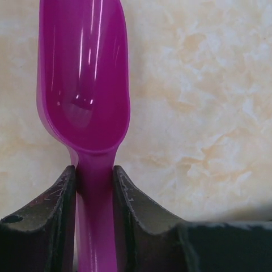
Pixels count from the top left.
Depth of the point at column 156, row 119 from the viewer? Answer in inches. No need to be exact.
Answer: 8 inches
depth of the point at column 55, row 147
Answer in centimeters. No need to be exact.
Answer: 18 centimeters
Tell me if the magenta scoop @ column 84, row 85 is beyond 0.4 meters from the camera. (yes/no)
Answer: No
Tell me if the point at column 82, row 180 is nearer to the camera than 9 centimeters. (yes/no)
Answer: No
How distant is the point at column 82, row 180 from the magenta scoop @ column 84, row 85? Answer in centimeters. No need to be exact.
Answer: 7 centimeters
